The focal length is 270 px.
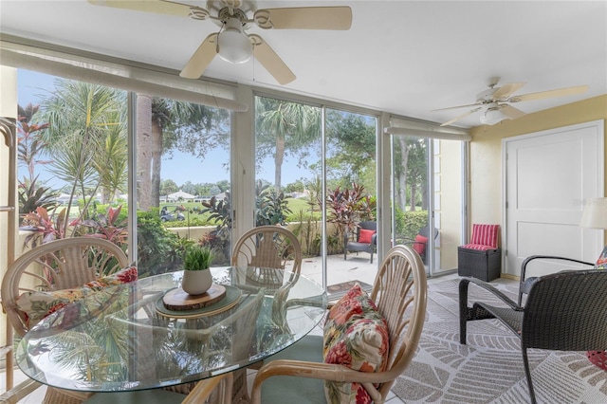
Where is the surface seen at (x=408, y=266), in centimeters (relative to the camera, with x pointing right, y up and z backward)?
(43, -26, -110)

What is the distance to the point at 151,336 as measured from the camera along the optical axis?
1073mm

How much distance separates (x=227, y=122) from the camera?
2756mm

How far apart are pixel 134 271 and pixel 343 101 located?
2.82 metres

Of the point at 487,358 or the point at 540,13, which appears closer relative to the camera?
the point at 540,13

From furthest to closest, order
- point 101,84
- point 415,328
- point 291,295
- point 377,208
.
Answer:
point 377,208 > point 101,84 > point 291,295 > point 415,328

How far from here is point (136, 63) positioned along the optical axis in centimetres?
233

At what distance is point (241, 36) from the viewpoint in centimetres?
135

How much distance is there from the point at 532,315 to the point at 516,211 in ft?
10.4

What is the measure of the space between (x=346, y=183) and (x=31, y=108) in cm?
310

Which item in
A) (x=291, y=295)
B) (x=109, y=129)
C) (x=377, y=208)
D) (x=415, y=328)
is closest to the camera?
(x=415, y=328)

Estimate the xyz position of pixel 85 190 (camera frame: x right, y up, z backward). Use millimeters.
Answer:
(-1896, 103, -2332)

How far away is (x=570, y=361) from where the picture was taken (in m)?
2.05

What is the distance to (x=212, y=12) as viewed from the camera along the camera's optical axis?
60.1 inches

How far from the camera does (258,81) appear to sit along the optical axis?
269 cm

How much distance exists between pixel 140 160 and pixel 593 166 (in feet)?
17.0

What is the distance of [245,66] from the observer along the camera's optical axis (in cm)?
239

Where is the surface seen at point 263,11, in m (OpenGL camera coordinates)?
(-0.20, 0.95, -1.33)

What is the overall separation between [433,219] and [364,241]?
1505 mm

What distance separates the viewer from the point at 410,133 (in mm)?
3730

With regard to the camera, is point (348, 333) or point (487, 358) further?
point (487, 358)

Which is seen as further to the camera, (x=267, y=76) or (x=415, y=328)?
(x=267, y=76)

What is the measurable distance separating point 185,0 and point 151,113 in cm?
116
